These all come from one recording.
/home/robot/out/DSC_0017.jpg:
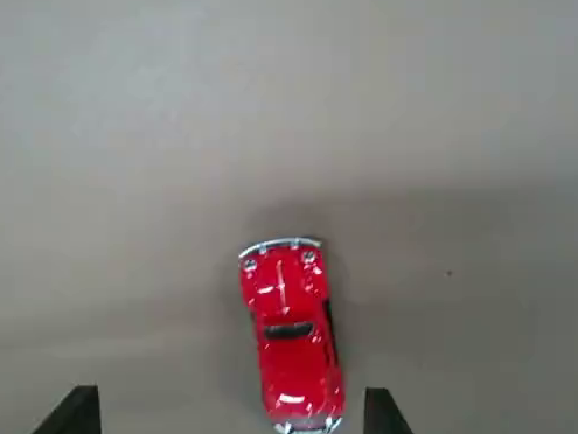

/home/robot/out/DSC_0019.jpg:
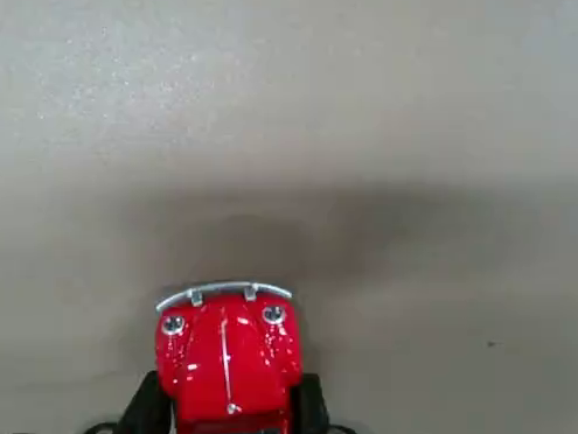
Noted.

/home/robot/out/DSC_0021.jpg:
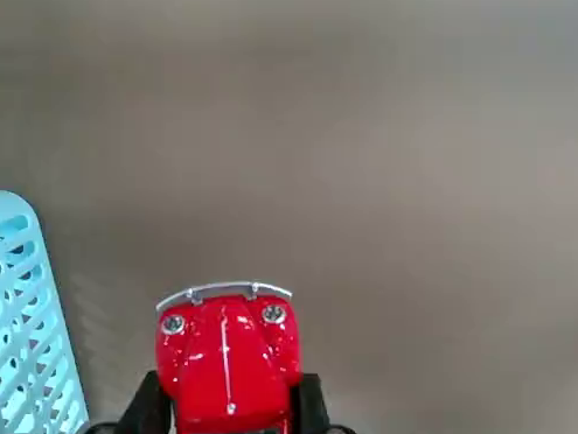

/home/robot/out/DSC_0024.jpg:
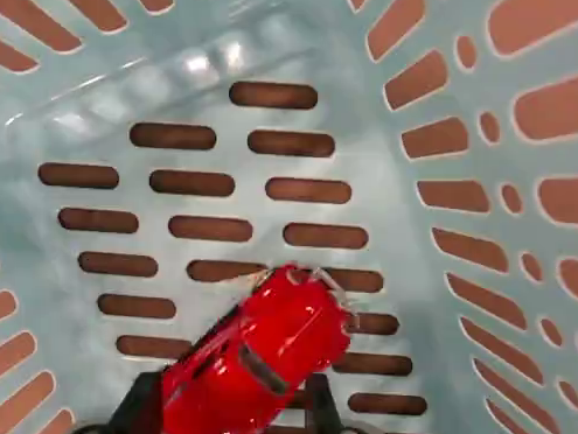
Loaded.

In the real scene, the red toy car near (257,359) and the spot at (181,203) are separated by 3.1 in, point to point.
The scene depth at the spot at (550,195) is 4.2 in.
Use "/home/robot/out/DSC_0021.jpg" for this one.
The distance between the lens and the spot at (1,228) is 10.7 in.
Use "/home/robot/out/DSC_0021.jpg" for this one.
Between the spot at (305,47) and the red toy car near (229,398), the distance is 10.9 in.
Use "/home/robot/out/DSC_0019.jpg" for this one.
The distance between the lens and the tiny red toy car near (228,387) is 5.0 in.
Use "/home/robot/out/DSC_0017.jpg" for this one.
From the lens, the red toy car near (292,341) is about 9.1 in away.
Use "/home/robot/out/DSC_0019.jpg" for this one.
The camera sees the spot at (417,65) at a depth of 5.8 in.
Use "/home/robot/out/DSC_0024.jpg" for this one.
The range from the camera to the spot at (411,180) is 7.4 in.
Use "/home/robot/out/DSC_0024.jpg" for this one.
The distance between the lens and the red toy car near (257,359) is 6.6 in.
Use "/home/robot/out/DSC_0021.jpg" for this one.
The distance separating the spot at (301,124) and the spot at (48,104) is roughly 7.3 in.
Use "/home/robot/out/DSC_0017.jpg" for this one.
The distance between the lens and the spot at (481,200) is 9.7 in.
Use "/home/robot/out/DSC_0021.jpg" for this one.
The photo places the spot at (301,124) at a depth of 13.6 in.
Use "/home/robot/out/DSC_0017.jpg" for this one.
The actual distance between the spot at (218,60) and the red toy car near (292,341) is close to 5.9 in.
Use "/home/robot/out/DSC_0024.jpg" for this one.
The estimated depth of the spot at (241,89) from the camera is 7.8 in.
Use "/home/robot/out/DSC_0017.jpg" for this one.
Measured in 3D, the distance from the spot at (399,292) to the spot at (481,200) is 2.6 in.
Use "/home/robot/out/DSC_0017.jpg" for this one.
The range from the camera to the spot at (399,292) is 10.1 in.
